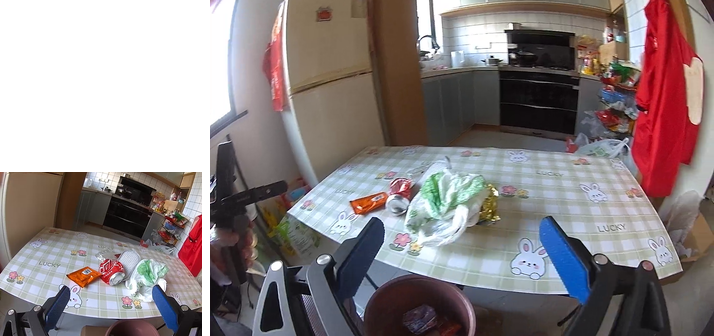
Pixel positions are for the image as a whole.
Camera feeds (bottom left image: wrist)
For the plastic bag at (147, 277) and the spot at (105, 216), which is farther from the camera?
The spot at (105, 216).
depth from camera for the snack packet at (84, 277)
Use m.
0.392 meters.
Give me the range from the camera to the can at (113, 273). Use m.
0.383 meters.
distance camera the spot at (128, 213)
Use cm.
206.7 centimeters.
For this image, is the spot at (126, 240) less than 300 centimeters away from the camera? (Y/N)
Y.
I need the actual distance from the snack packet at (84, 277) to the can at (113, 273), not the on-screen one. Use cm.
10.8 centimeters.
